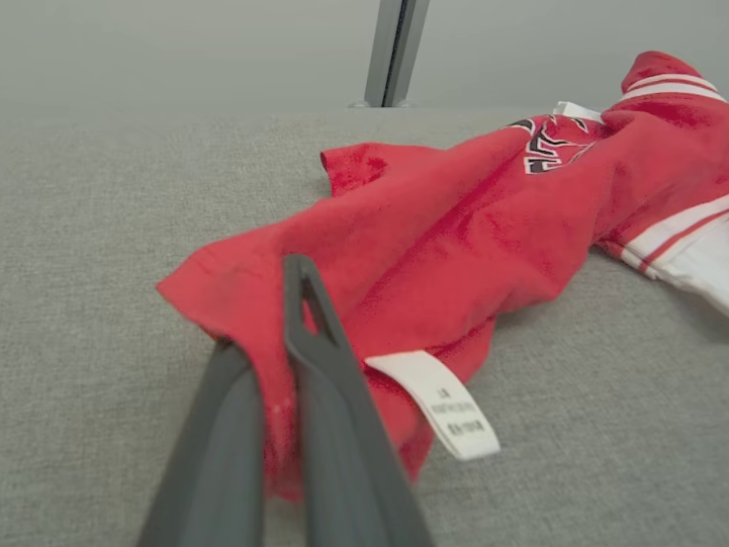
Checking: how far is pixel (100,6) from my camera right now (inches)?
I'd say 20.3 in.
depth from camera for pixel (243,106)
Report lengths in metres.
0.644 m, roughly.
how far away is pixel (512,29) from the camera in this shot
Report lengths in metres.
It's about 0.678 m away.
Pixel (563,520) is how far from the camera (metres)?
Pixel (563,520) sits about 0.169 m away.
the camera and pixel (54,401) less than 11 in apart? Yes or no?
Yes.
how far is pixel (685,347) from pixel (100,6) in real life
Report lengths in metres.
About 0.625 m apart.
